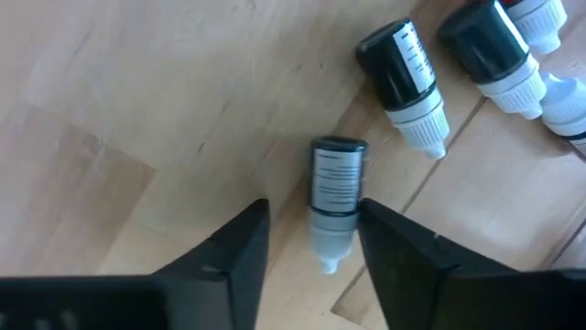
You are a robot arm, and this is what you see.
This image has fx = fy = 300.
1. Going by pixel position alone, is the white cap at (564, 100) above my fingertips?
Yes.
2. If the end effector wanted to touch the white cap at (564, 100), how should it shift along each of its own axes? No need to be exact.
It needs 3 inches right, 2 inches up and 0 inches forward.
